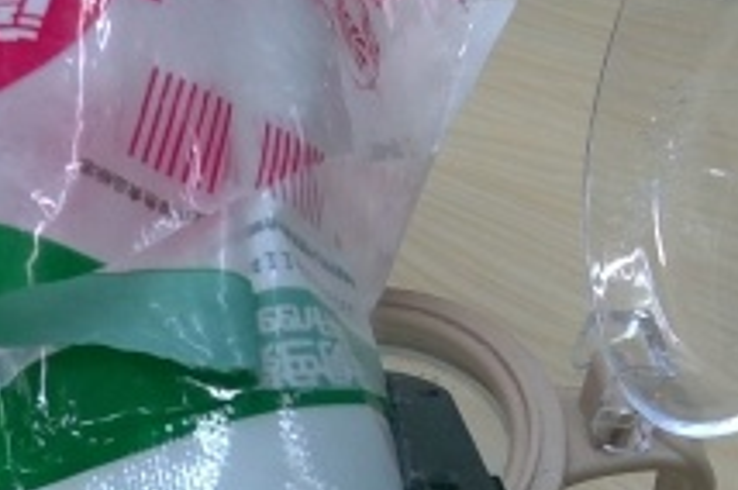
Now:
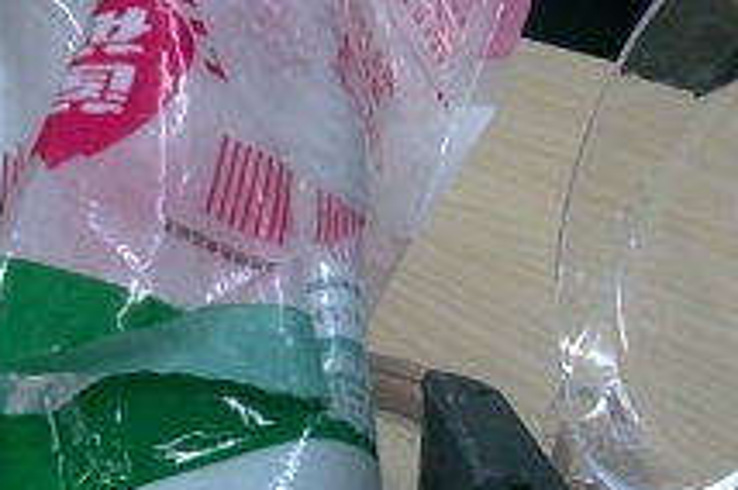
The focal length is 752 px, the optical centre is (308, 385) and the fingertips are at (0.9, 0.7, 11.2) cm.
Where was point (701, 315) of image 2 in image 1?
out of view
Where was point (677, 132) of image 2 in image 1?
[710, 42]
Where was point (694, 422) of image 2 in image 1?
out of view
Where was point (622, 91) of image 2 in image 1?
[643, 0]
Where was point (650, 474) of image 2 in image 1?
[689, 399]
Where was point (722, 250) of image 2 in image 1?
out of view
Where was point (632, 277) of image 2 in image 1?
[669, 197]
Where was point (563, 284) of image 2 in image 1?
[591, 206]
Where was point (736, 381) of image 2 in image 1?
out of view
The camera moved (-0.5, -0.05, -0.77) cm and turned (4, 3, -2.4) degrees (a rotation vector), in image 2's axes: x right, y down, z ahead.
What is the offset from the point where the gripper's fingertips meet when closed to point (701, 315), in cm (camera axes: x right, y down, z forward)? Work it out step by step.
Match in image 1: out of view, so can't triangulate
Depth ≈ 13.5 cm
Right of the camera = (x - centre x) * depth / focal length = (701 - 308) * 13.5 / 752 = 7.1 cm
Down from the camera = (y - centre y) * depth / focal length = (315 - 385) * 13.5 / 752 = -1.3 cm
Offset = (right, down, depth) - fingertips = (7.1, -1.3, 13.5) - (0.9, 0.7, 11.2) = (6.2, -2.0, 2.3) cm
Between the fingers? no
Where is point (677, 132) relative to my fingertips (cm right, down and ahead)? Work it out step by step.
Match in image 1: (710, 42)
Lens distortion: too large to triangulate
Depth ≈ 13.3 cm
Right of the camera = (x - centre x) * depth / focal length = (677 - 308) * 13.3 / 752 = 6.5 cm
Down from the camera = (y - centre y) * depth / focal length = (132 - 385) * 13.3 / 752 = -4.5 cm
Offset = (right, down, depth) - fingertips = (6.5, -4.5, 13.3) - (0.9, 0.7, 11.2) = (5.6, -5.2, 2.1) cm
Between the fingers? no
